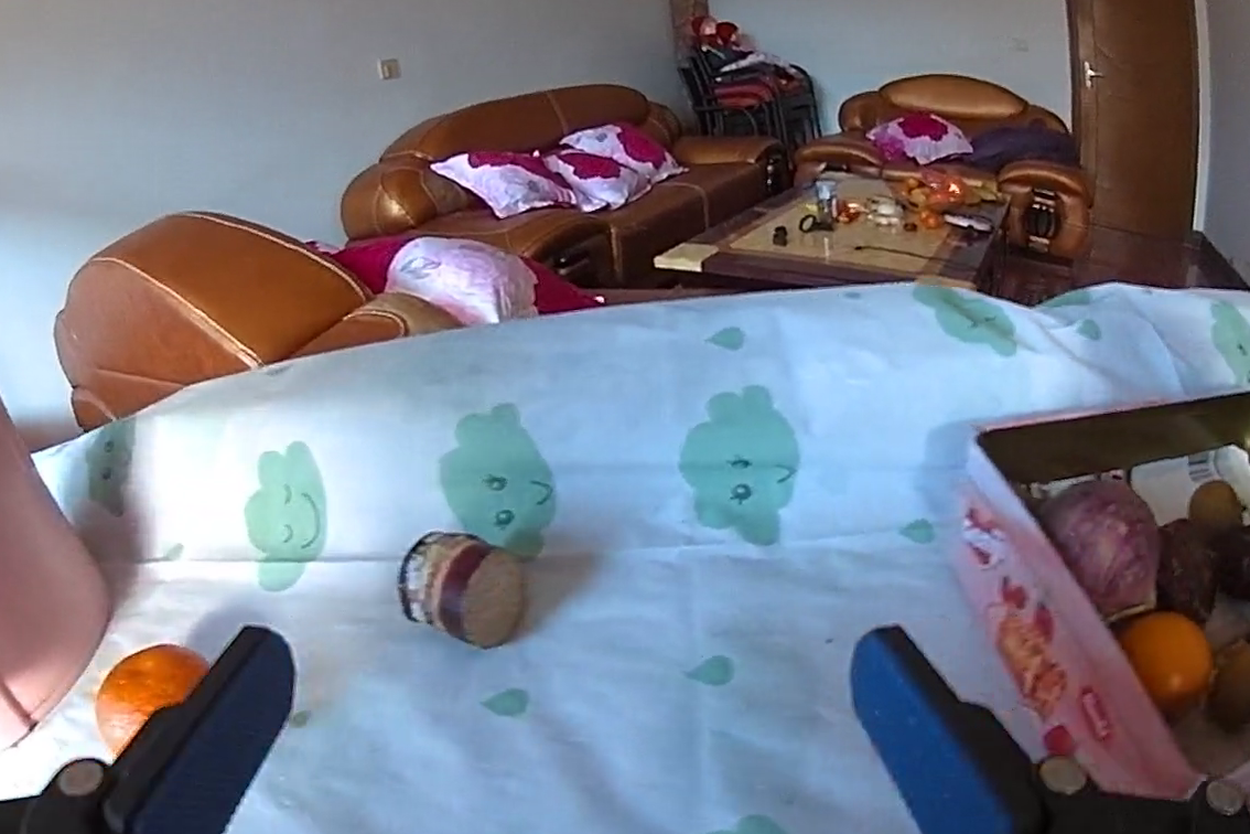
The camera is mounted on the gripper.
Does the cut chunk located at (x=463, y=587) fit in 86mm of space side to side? Yes
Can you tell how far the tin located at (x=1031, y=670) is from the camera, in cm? 15.3cm
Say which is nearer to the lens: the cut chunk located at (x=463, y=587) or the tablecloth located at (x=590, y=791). The tablecloth
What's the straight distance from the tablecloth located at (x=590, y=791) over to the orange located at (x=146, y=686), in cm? 13.8cm
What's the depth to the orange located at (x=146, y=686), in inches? 6.7in
